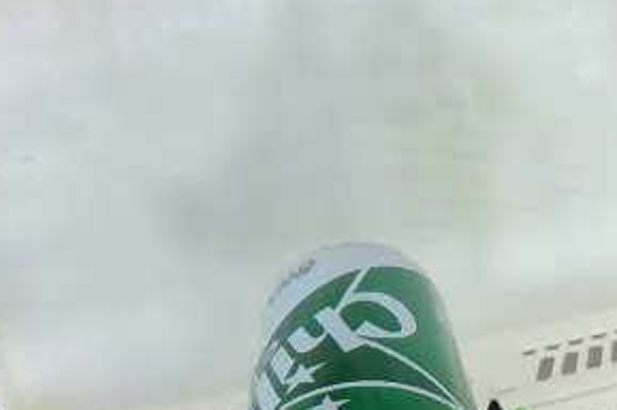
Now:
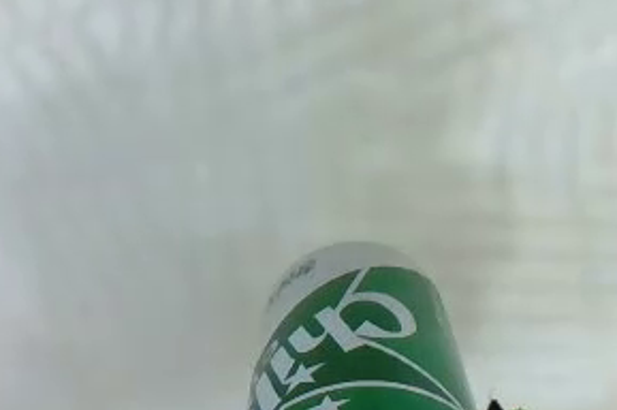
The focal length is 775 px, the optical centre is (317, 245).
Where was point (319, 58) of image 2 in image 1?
[364, 23]
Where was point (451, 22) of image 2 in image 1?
[447, 4]
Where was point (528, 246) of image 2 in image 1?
[498, 154]
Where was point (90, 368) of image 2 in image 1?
[199, 223]
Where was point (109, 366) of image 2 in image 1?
[213, 222]
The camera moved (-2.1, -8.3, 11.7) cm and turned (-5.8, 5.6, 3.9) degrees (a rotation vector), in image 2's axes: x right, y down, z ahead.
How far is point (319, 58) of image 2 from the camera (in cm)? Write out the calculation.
Same point in image 1: (364, 23)
Lens distortion: too large to triangulate
Depth by eye ≈ 21.6 cm
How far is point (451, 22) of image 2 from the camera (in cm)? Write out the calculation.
Same point in image 1: (447, 4)
Lens distortion: too large to triangulate
Depth by eye ≈ 21.3 cm
